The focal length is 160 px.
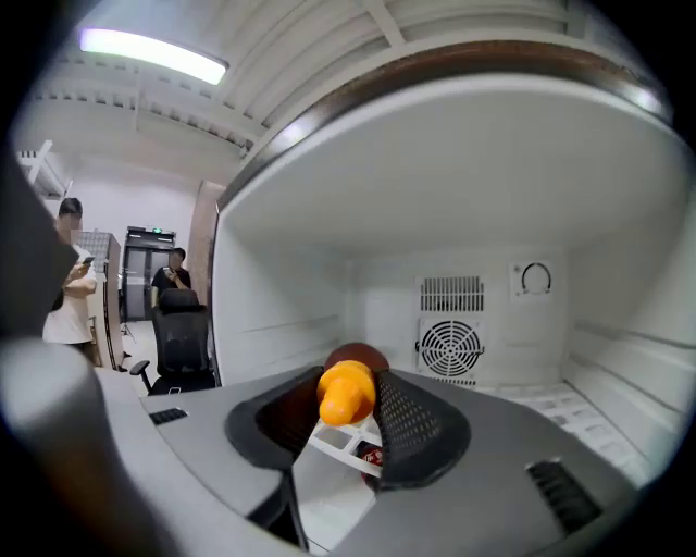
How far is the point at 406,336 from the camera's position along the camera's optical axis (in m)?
0.241

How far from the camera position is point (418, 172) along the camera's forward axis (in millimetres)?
74

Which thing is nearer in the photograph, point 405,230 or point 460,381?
point 405,230

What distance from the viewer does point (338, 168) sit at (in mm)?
75

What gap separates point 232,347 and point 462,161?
21.7 cm

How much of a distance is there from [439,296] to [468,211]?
0.468 feet

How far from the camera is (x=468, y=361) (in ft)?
0.606

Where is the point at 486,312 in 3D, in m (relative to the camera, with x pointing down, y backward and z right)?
(0.044, -0.184, 0.187)

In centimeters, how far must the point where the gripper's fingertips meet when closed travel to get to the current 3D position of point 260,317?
10.1

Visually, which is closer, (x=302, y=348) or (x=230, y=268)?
(x=230, y=268)

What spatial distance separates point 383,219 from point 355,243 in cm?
6.6

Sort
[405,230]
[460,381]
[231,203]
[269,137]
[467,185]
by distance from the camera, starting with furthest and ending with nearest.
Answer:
[269,137] → [460,381] → [405,230] → [231,203] → [467,185]

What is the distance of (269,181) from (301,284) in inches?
5.57

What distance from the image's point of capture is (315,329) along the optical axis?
0.228 meters

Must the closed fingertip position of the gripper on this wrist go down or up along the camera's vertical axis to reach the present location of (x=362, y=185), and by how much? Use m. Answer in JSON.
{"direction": "up", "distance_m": 0.108}

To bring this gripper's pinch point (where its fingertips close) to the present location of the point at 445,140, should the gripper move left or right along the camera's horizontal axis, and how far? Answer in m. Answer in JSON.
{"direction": "right", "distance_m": 0.048}

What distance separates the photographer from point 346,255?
251 mm

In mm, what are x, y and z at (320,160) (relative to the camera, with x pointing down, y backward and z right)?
(-59, -70, -14)

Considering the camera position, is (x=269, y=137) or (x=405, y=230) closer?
(x=405, y=230)

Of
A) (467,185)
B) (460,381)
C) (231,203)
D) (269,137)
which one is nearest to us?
(467,185)

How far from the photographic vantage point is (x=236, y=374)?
12.9 cm

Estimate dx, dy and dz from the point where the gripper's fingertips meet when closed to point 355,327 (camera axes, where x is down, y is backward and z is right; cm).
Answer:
(3.3, -18.2, 1.7)

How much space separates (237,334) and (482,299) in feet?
0.966

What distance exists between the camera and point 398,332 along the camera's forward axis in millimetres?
248

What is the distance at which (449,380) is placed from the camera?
0.195 meters

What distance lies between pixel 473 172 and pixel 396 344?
243 mm

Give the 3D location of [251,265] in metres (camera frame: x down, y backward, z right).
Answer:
(-0.014, -0.152, -0.098)
